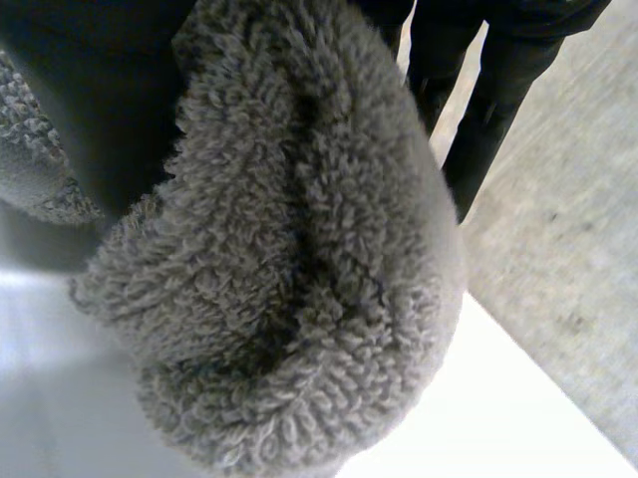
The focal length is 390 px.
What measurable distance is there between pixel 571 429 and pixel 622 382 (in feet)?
0.433

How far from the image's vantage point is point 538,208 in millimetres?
521

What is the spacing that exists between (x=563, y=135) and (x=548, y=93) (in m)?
0.065

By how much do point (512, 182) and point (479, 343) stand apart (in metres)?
0.259

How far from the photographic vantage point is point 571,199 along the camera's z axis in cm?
50.2

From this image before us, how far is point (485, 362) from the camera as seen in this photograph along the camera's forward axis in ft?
1.153

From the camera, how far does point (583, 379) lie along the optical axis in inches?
18.76

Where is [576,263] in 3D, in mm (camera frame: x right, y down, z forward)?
(330, 35, 492)

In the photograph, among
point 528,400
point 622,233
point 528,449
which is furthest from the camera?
point 622,233

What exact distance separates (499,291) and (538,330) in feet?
0.219

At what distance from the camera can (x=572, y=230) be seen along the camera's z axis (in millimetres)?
498

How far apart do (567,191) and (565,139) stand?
2.72 inches

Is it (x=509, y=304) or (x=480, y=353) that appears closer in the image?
(x=480, y=353)

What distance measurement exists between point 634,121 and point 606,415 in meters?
0.355

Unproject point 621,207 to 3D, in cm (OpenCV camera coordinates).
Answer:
(37.2, -3.4, 47.2)

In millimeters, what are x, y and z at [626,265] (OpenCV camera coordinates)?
(372, 35, 465)

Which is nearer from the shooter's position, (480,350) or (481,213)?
(480,350)

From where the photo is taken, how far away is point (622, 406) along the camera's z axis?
0.455m

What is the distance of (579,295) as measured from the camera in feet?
1.599

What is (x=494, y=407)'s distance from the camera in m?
0.281

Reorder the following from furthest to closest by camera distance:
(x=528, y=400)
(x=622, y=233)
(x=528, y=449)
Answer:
(x=622, y=233) → (x=528, y=400) → (x=528, y=449)

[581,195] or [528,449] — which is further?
[581,195]

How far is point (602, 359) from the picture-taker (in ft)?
1.537
